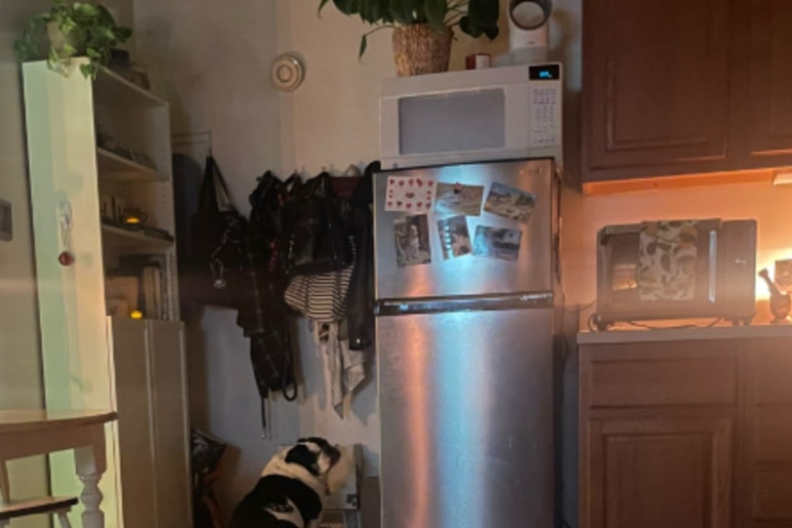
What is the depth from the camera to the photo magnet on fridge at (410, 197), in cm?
246.7
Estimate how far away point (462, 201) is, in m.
2.42
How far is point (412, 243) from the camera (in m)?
2.46
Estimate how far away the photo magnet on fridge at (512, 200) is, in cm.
238.5
